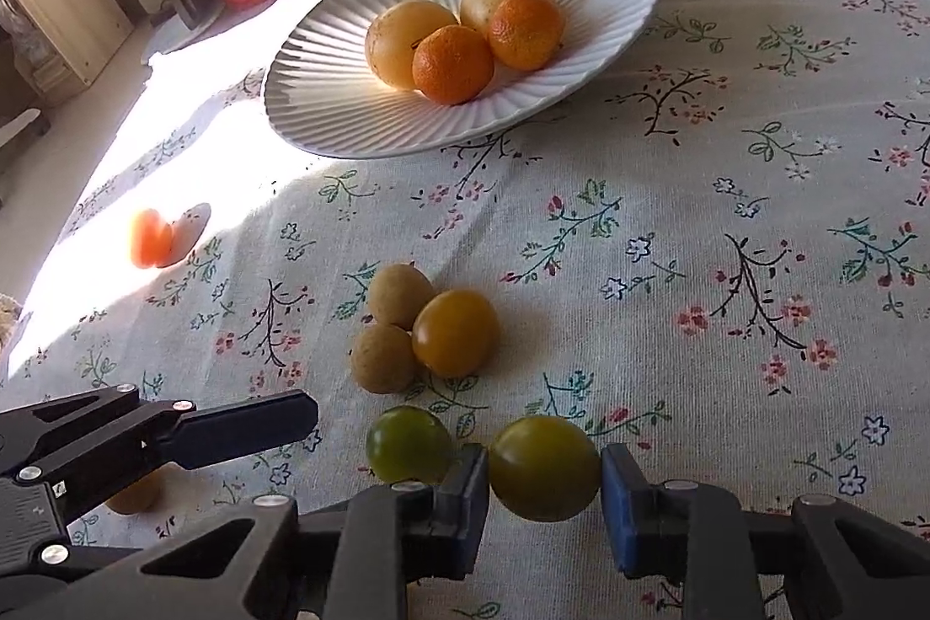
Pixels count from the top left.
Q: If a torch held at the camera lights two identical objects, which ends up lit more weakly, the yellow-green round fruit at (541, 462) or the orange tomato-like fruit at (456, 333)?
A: The orange tomato-like fruit.
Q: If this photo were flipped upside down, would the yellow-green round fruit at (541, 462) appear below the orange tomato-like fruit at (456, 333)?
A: No.
